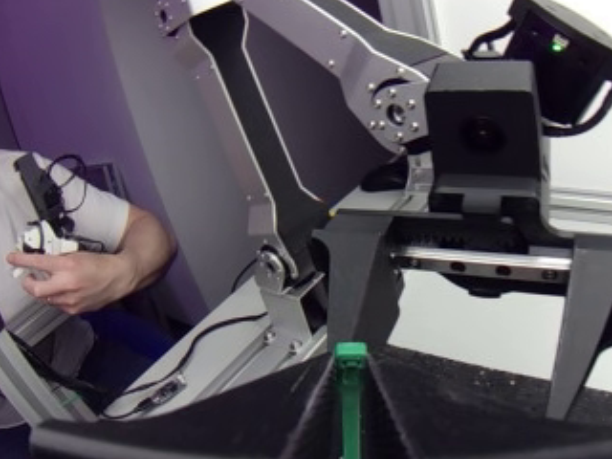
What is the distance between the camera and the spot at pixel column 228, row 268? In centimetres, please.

I'd say 166.9 cm.

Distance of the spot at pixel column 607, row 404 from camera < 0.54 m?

Yep

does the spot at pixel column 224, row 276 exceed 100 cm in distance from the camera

Yep

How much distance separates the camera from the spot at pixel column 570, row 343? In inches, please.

Around 4.7 in.

